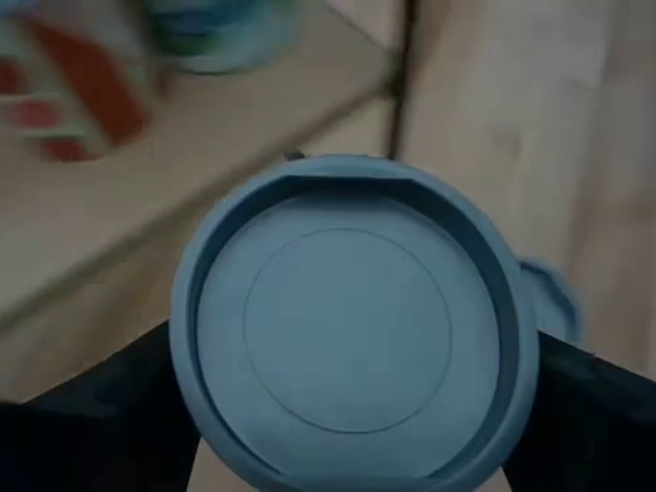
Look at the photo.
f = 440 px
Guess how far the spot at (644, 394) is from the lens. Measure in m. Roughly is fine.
0.07 meters.
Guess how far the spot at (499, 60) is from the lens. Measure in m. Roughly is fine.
0.37 meters.
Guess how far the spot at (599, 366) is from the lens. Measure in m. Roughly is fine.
0.08 meters.
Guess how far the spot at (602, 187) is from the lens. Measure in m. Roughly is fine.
0.31 meters.
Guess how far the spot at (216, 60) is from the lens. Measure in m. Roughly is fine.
0.17 meters.
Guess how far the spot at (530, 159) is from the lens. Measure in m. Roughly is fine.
0.32 meters.
